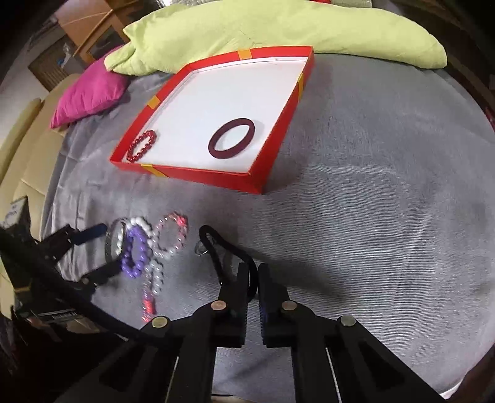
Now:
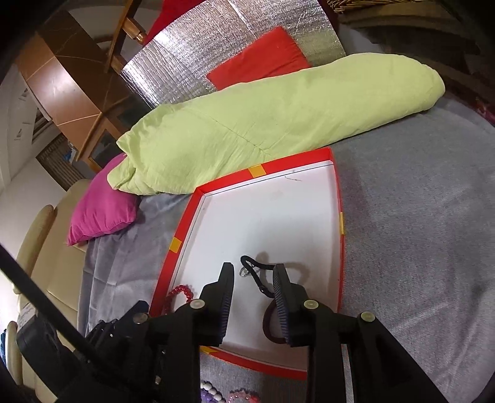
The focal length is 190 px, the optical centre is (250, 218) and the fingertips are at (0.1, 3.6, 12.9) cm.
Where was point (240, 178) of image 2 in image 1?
[228, 58]
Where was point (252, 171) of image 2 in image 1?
[241, 54]
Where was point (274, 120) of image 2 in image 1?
[273, 23]
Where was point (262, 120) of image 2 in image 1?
[262, 20]
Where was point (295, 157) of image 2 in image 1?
[281, 48]
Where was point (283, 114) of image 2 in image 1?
[282, 20]
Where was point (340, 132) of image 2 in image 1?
[327, 46]
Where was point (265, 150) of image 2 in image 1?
[258, 44]
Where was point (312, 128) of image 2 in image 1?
[303, 36]
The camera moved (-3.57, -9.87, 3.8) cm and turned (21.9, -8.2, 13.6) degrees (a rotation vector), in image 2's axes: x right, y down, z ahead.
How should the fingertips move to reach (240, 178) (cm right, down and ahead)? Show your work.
Same point in image 1: (228, 58)
Lens distortion: too large to triangulate
Depth by eye ≈ 32.2 cm
Right of the camera ≈ -1.8 cm
Down from the camera ≈ -6.9 cm
Offset = (right, down, depth) - fingertips = (-1.8, -6.9, 32.2) - (0.1, 3.6, 12.9) = (-1.9, -10.5, 19.3) cm
Between the fingers? no
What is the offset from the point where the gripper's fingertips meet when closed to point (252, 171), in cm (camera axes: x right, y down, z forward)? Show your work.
Same point in image 1: (241, 54)
Lens distortion: too large to triangulate
Depth by eye ≈ 30.5 cm
Right of the camera = (x - centre x) · depth / focal length = (252 - 250) · 30.5 / 190 = 0.3 cm
Down from the camera = (y - centre y) · depth / focal length = (171 - 218) · 30.5 / 190 = -7.5 cm
Offset = (right, down, depth) - fingertips = (0.3, -7.5, 30.5) - (0.1, 3.6, 12.9) = (0.2, -11.1, 17.6) cm
Between the fingers? no
